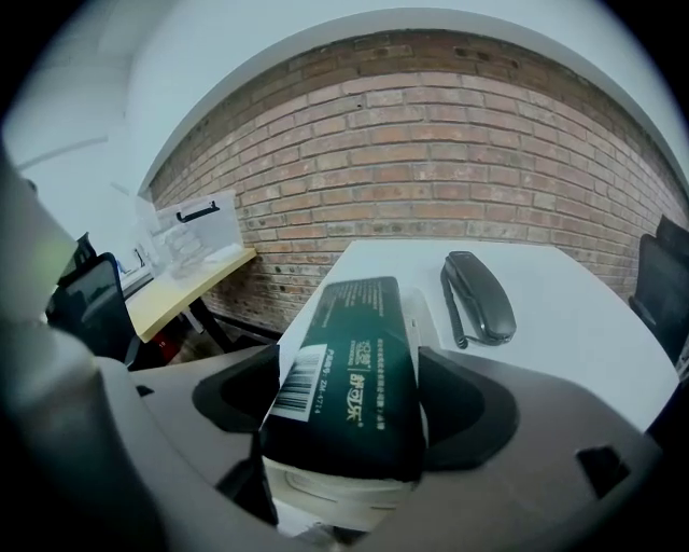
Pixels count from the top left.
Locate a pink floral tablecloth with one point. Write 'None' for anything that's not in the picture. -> None
